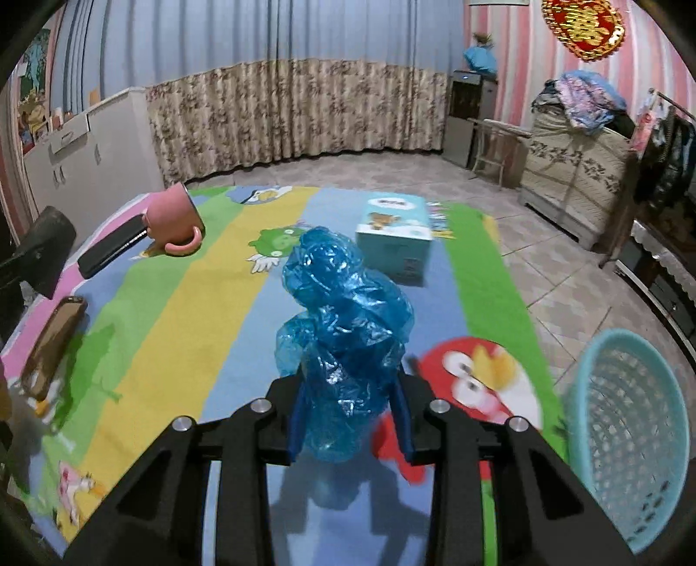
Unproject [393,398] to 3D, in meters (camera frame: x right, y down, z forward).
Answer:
(0.017, 0.041, 0.091)

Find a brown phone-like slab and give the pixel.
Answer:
[52,344]

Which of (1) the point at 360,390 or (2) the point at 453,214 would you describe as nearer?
(1) the point at 360,390

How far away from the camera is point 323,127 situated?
2098mm

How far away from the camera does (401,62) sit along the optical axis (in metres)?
1.845

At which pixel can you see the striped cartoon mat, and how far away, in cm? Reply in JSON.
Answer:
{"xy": [183, 314], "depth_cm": 21.8}

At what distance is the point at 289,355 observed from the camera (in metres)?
0.111

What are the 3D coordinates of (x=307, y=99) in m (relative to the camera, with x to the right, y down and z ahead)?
(-0.349, -1.581, 1.856)

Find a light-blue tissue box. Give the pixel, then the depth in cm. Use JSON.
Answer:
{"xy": [394, 229], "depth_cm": 24.6}

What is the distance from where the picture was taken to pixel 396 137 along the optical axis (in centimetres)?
239.3

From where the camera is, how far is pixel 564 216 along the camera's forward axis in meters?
1.382

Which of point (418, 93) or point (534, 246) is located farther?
point (418, 93)

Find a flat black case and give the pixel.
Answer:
[113, 248]

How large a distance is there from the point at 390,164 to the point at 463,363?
2.311m

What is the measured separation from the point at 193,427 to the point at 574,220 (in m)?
2.094

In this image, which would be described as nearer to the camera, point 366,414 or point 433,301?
point 366,414

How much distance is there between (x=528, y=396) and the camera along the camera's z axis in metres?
0.161

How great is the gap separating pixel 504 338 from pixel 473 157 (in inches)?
103.01

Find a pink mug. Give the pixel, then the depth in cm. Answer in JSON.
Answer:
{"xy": [174, 222], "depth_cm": 27.6}

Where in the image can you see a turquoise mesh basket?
[627, 440]

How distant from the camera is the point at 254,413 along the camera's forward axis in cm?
6.9

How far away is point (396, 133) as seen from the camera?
93.03 inches

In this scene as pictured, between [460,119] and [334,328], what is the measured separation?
2851mm
